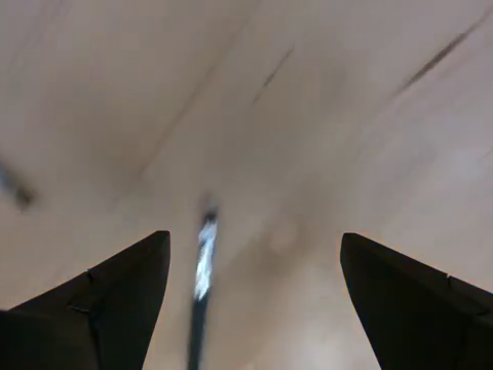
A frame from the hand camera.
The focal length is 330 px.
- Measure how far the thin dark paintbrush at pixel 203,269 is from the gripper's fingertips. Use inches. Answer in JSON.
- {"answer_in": 1.3}
